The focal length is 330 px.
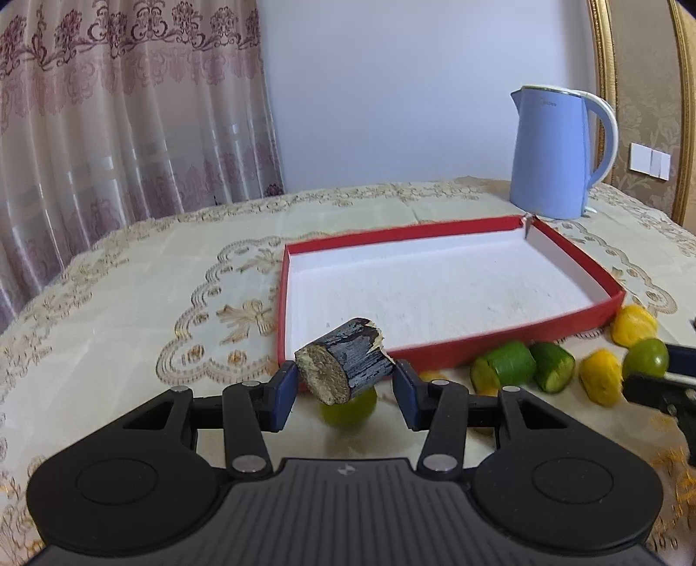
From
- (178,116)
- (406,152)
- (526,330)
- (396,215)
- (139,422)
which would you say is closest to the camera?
(139,422)

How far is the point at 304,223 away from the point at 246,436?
0.453 metres

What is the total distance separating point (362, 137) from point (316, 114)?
20.7 cm

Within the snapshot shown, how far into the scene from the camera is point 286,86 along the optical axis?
111.0cm

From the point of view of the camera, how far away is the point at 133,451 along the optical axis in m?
0.057

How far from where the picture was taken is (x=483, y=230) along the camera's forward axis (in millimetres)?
373

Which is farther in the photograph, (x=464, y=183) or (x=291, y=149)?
(x=291, y=149)

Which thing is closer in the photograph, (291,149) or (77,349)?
(77,349)

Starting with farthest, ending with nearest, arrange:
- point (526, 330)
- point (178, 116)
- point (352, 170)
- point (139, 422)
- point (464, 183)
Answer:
point (352, 170), point (178, 116), point (464, 183), point (526, 330), point (139, 422)

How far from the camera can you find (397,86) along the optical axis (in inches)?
39.41

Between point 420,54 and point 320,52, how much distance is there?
1.232ft

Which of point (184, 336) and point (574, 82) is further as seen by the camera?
point (574, 82)

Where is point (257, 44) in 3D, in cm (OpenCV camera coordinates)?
(-35.9, -99.7, 101.4)

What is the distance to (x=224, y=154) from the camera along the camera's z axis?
1.097 m

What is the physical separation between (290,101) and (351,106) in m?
0.255

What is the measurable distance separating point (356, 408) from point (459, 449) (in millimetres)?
133

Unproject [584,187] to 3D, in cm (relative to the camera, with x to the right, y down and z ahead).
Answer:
(41.8, -17.8, 43.7)

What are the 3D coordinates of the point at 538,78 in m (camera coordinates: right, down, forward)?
(0.632, -0.691, 0.759)

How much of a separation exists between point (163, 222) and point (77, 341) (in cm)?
39.9

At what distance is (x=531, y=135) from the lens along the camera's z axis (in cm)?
43.7

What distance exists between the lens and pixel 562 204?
0.452m

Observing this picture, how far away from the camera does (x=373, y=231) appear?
0.361m

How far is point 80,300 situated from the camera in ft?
1.184
